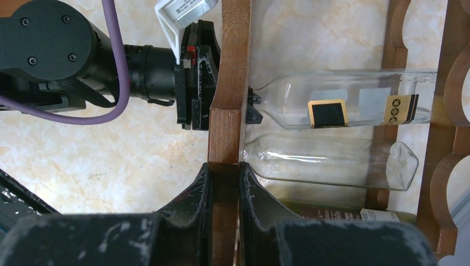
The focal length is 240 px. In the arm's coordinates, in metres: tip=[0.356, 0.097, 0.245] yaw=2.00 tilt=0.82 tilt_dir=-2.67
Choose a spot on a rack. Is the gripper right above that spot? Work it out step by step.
Rack: at (227, 66)
Spot straight below the gripper: (238, 140)
Offset right in the picture ≈ 0.000 m
Offset up in the picture ≈ 0.058 m
Picture right, in the arm's axes = (cos(yaw), sin(yaw)) = (cos(2.00), sin(2.00)) = (-0.416, 0.909)
Picture up, in the arm's axes = (-sin(yaw), cos(yaw)) = (-0.909, -0.416)
Move = offset right · picture right + offset up · picture up = 0.000 · (-0.416, 0.909) + 0.058 · (-0.909, -0.416) = (-0.053, -0.024) m
Target = tip + move = (0.356, 0.097) + (-0.053, -0.024) = (0.303, 0.073) m
Length of the move = √((-0.053)² + (-0.024)²) = 0.058 m
Lined up (within 0.02 m)? 0.058 ≥ 0.02, so no
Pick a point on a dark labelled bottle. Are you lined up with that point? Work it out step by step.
Dark labelled bottle: at (344, 213)
Spot straight below the gripper: (238, 140)
Offset right in the picture ≈ 0.146 m
Offset up in the picture ≈ -0.093 m
Picture right, in the arm's axes = (cos(yaw), sin(yaw)) = (cos(2.00), sin(2.00)) = (-0.416, 0.909)
Picture up, in the arm's axes = (-sin(yaw), cos(yaw)) = (-0.909, -0.416)
Move = offset right · picture right + offset up · picture up = 0.146 · (-0.416, 0.909) + (-0.093) · (-0.909, -0.416) = (0.024, 0.171) m
Target = tip + move = (0.356, 0.097) + (0.024, 0.171) = (0.380, 0.268) m
Length of the move = √(0.024² + 0.171²) = 0.173 m
Lined up (within 0.02 m)? 0.173 ≥ 0.02, so no
